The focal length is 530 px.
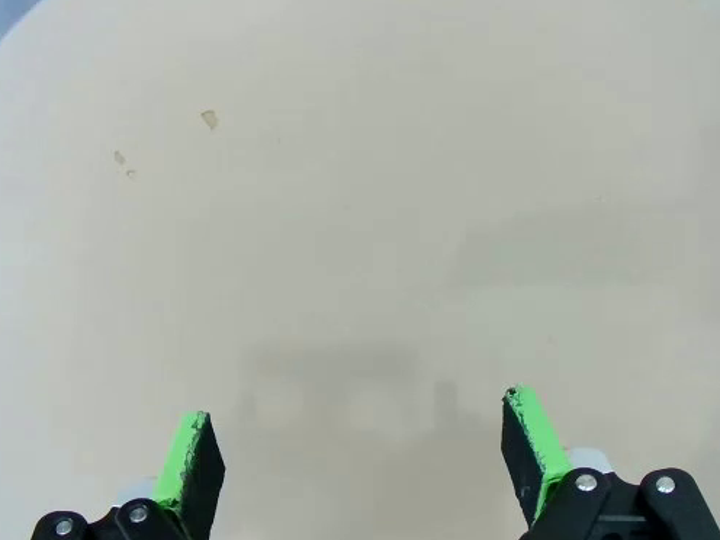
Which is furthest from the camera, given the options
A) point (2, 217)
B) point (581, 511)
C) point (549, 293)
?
point (2, 217)

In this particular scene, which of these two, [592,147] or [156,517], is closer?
[156,517]

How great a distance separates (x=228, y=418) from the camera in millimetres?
256

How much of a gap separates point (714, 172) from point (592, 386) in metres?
0.136

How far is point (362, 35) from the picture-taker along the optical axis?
268mm

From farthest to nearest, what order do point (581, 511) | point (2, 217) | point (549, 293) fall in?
point (2, 217) > point (549, 293) > point (581, 511)

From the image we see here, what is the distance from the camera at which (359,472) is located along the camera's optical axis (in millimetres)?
245

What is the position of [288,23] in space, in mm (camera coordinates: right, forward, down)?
(-41, 275, -140)

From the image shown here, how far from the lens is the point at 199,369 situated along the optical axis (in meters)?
0.260

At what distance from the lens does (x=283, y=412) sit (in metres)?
0.253

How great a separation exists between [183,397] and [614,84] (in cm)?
28.4

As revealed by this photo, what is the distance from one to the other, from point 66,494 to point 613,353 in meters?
0.318

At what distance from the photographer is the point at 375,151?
0.855 ft

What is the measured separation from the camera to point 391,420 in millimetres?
246

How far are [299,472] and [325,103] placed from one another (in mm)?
190

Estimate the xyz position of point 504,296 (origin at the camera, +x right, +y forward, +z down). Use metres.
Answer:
(0.069, 0.245, 0.013)

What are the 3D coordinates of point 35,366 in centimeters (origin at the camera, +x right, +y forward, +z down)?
(-19.7, 27.3, 5.8)

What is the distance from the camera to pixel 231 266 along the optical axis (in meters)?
0.264

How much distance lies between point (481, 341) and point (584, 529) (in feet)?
0.542

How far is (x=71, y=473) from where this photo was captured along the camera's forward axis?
26.4 centimetres

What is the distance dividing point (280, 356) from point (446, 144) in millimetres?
134

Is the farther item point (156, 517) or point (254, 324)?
point (254, 324)

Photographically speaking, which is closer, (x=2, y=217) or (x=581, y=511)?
(x=581, y=511)
